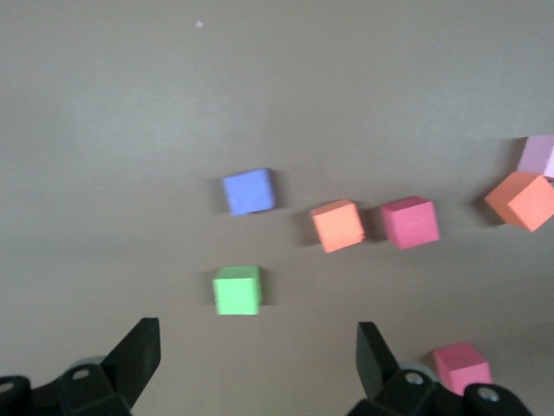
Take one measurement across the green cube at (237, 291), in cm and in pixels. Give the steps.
Real size ≈ 7.9 cm
Edge pixels: (237, 266), (237, 315)
Apparent size = 315 - 266 = 49 px
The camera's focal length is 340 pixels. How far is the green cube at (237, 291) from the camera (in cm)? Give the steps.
Distance = focal length × real size / apparent size = 340 × 7.9 / 49 = 54.8 cm
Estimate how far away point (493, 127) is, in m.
0.53
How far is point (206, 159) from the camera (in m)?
0.54
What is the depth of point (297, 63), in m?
0.52
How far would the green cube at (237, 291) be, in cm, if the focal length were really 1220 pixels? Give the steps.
Distance = focal length × real size / apparent size = 1220 × 7.9 / 49 = 196.7 cm
